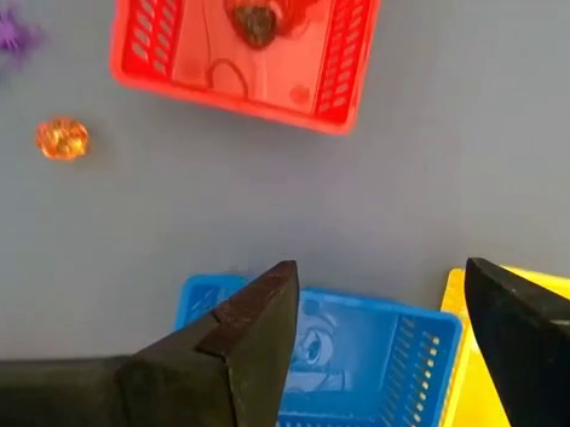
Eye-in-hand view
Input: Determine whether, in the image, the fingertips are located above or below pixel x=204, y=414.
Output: In the image, the fingertips are above pixel x=204, y=414.
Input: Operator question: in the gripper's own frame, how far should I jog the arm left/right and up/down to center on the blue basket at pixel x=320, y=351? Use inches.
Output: Shift 1.0 in left and 4.8 in down.
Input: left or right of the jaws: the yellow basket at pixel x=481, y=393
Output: Right, that's it.
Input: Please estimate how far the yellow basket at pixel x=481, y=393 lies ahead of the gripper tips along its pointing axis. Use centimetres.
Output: About 13.3 cm along the axis.
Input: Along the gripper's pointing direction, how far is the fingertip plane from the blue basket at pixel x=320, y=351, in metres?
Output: 0.117 m more.
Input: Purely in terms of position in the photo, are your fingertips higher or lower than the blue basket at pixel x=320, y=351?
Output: The fingertips are higher in the photo.
